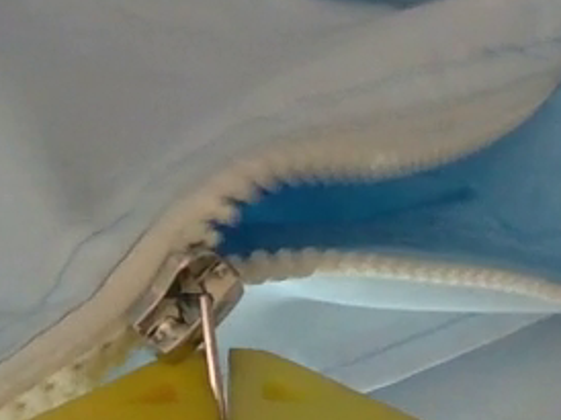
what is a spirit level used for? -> checking if a surface is level
How far away does pixel <183, 17> sit from the point where this was shot? Tell me briefly. -> From the lens, pixel <183, 17> is about 26.6 centimetres away.
What depth does the camera see pixel <140, 39> at? Tell me briefly. -> In camera coordinates, pixel <140, 39> has a depth of 25.9 centimetres.
What's the range from the camera to the small metal slider at <187, 306>? Answer in a sentence. -> Seen from the camera, the small metal slider at <187, 306> lies at a depth of 9.2 centimetres.
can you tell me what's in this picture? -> a close-up of a partly open zipper on pale fabric with blue showing through the gap, and yellow gripper fingers at the bottom edge by the metal pull.
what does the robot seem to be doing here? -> working a zipper on some fabric
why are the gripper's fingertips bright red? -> they're not red, they're yellow
